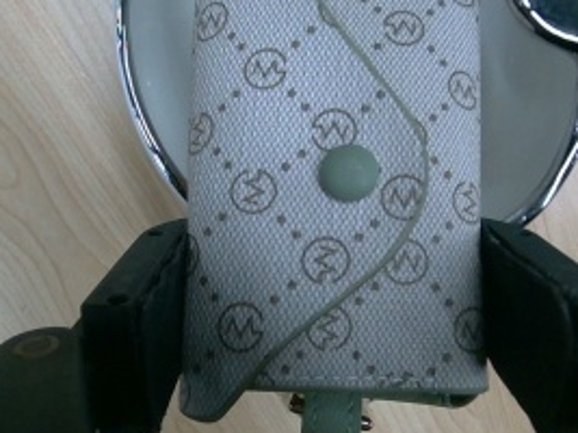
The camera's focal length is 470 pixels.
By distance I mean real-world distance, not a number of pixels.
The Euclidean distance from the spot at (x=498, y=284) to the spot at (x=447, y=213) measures 16mm.
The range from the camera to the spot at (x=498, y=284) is 83mm.
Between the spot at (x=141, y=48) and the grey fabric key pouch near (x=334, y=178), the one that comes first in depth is the grey fabric key pouch near (x=334, y=178).
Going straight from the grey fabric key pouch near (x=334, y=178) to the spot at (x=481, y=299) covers 35mm.
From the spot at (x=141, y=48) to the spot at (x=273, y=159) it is 65mm.
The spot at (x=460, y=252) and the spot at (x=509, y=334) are 16mm apart.
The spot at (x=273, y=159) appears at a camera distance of 84mm.
